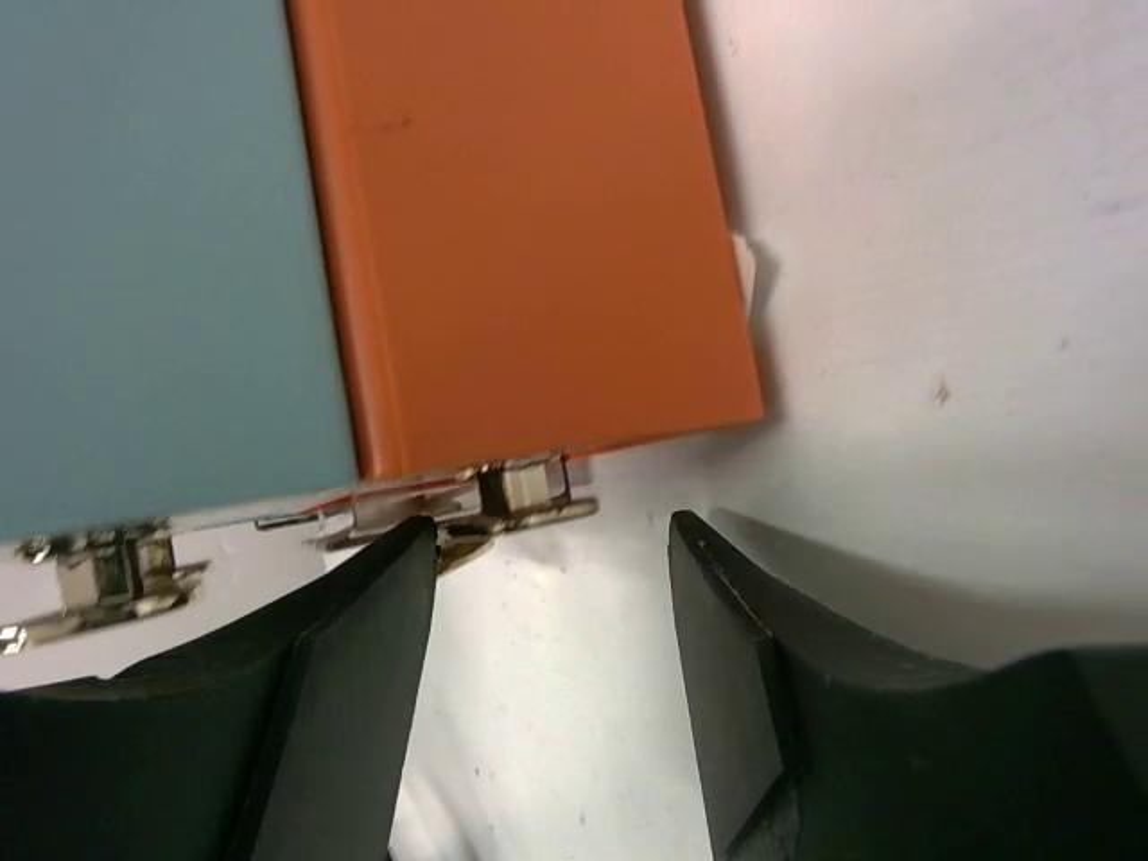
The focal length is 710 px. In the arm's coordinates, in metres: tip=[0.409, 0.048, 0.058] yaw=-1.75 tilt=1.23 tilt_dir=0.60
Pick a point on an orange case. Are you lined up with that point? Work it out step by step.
Orange case: at (535, 291)
Going straight down, the gripper lands at: (552, 527)
Error right in the picture ≈ 0.030 m, ignoring height (the point only appears left of the landing spot because of the viewpoint)
Error up in the picture ≈ 0.046 m
Picture right, in the arm's axes = (cos(yaw), sin(yaw)) = (cos(-1.75), sin(-1.75)) = (-0.178, -0.984)
Picture up, in the arm's axes = (-sin(yaw), cos(yaw)) = (0.984, -0.178)
Move = error right × picture right + error up × picture up = 0.030 × (-0.178, -0.984) + 0.046 × (0.984, -0.178) = (0.040, -0.038) m
Goal = tip + move = (0.409, 0.048) + (0.040, -0.038) = (0.449, 0.010) m
Distance to move = √(0.040² + (-0.038)²) = 0.055 m
Lined up (within 0.02 m)? 0.055 ≥ 0.02, so no
